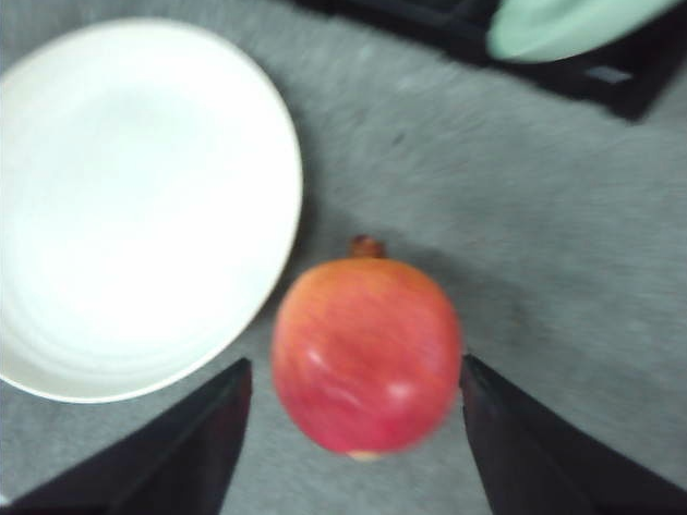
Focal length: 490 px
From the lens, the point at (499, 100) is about 26 cm away.
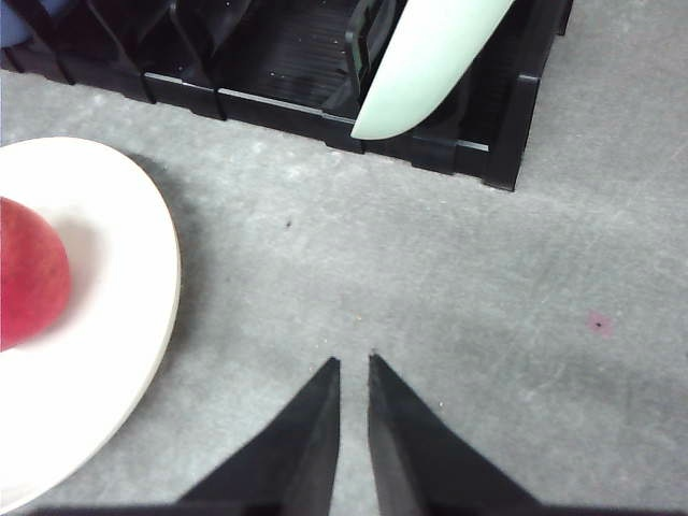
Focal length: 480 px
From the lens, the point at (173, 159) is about 29 cm away.
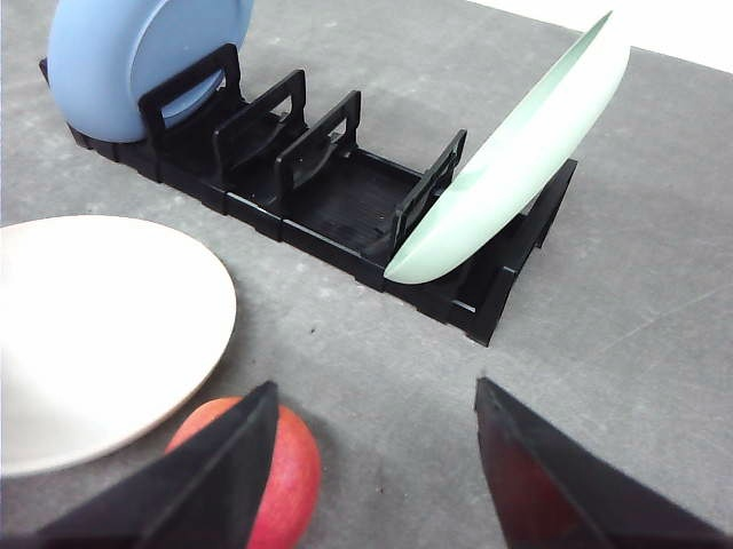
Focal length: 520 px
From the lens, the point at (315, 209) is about 42 cm away.
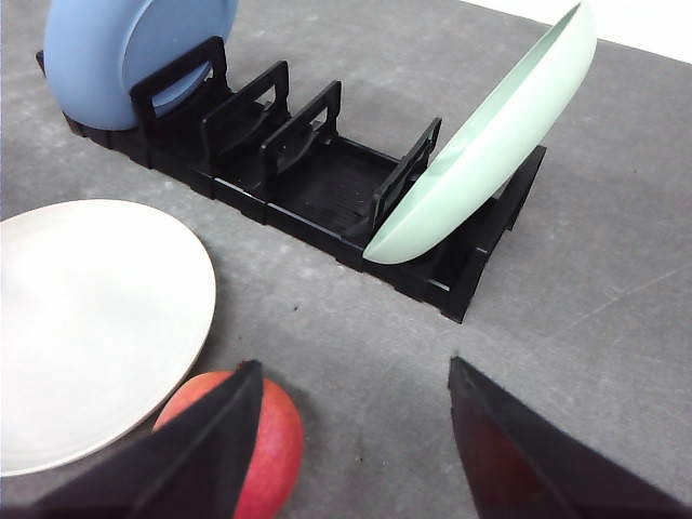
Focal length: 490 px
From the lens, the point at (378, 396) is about 31 cm away.
